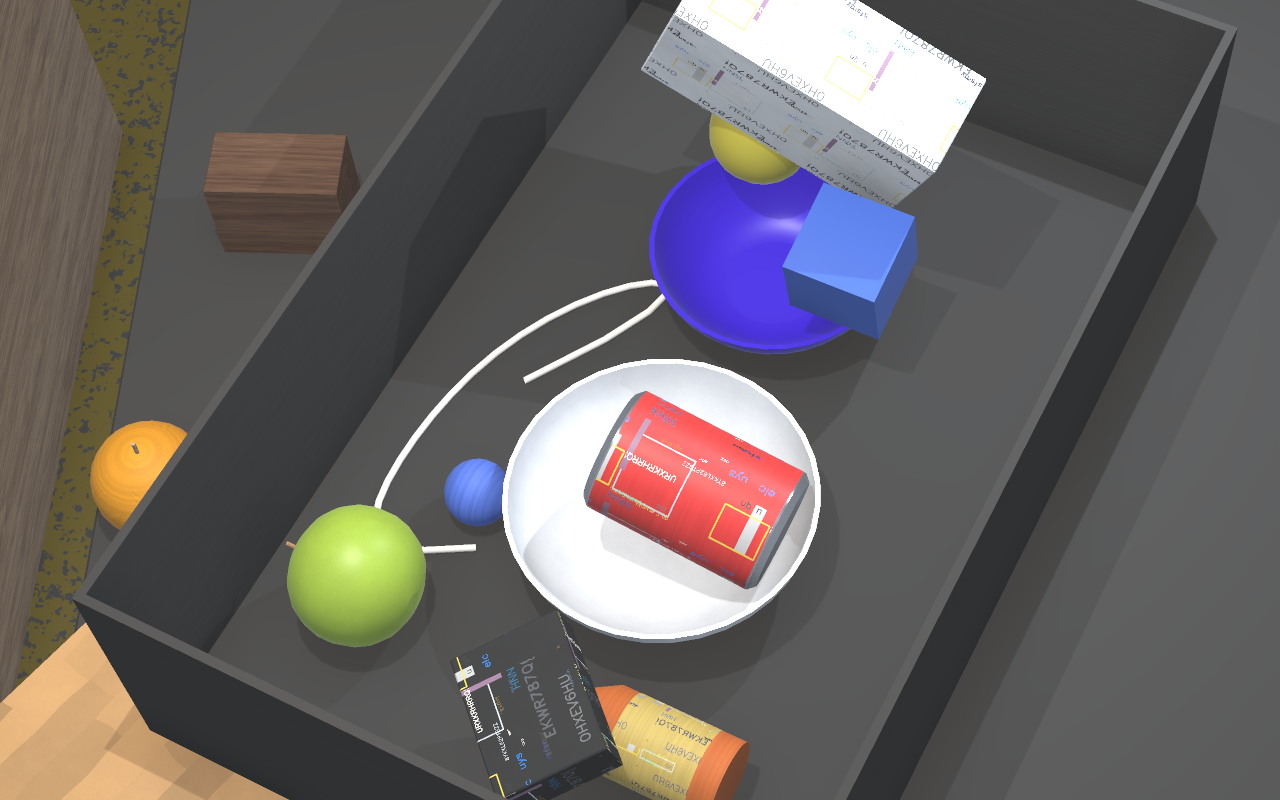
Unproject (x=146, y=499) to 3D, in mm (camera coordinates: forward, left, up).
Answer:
(1251, 258, -52)

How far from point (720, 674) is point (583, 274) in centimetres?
28.9

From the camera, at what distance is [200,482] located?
1295mm

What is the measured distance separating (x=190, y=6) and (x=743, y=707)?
25.61 inches

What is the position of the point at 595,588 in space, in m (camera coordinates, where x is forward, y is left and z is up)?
(1.386, 0.026, -0.109)

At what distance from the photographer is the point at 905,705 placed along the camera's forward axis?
120.2 centimetres

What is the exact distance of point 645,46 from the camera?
1601 mm

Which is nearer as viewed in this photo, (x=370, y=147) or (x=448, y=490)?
(x=448, y=490)

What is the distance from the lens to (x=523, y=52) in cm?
147.1

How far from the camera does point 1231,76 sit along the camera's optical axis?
1.566 m

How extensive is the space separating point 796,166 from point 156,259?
0.419 m

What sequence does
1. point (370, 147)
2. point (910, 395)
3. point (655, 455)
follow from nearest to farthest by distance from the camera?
1. point (655, 455)
2. point (910, 395)
3. point (370, 147)

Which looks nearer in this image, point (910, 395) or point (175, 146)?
point (910, 395)

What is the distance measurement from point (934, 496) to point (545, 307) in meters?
0.274

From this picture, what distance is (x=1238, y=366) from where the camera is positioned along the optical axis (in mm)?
1452

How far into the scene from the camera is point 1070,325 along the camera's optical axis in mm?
1469

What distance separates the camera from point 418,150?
138.6 centimetres
